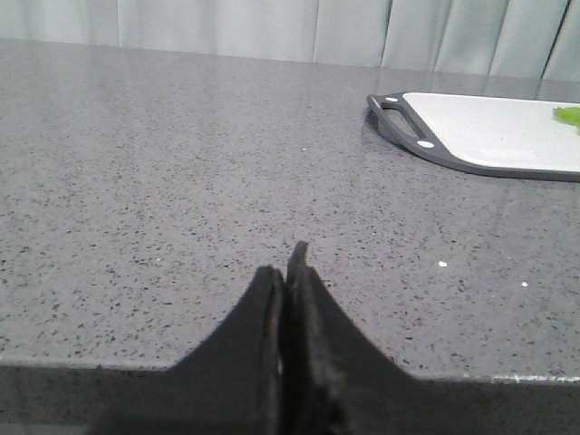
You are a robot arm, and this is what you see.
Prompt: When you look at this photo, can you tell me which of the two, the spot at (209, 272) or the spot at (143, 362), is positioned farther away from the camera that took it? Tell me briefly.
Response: The spot at (209, 272) is further.

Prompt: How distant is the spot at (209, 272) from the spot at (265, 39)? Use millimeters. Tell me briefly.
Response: Approximately 583 mm.

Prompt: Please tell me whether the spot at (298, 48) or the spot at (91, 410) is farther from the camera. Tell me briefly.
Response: My answer is the spot at (298, 48).

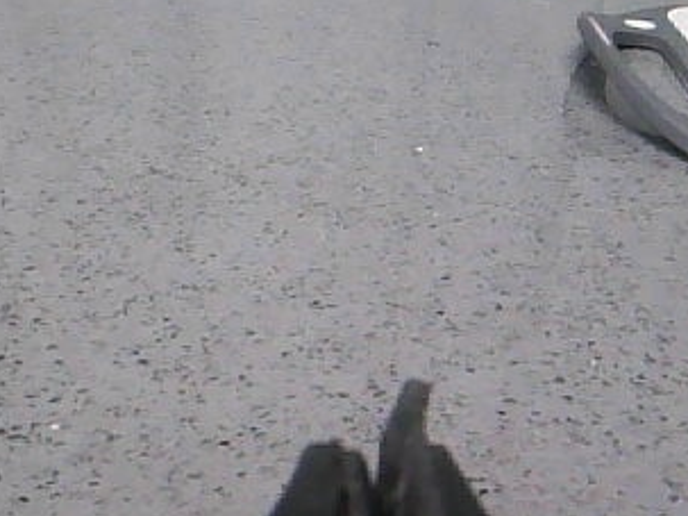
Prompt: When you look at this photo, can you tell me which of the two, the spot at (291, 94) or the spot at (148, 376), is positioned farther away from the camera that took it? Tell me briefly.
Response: The spot at (291, 94) is further.

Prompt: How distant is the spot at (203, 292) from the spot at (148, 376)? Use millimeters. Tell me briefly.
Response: Approximately 42 mm.

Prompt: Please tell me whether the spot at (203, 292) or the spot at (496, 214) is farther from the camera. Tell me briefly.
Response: My answer is the spot at (496, 214).

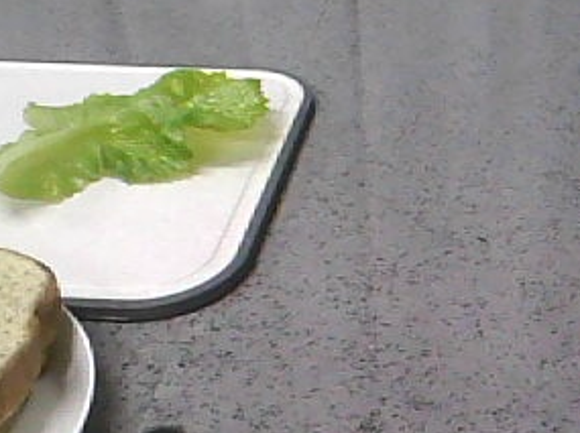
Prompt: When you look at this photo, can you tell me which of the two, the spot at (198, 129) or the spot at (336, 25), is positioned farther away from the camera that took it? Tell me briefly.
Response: The spot at (336, 25) is further.

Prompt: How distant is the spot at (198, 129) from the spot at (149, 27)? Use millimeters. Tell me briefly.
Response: Approximately 186 mm.

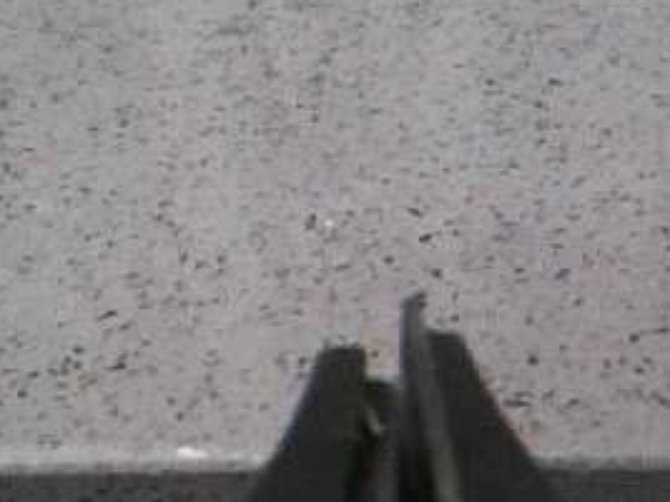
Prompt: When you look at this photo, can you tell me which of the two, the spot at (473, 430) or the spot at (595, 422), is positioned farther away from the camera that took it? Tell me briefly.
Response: The spot at (595, 422) is further.

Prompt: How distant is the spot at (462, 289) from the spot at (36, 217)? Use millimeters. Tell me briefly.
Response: Approximately 90 mm.

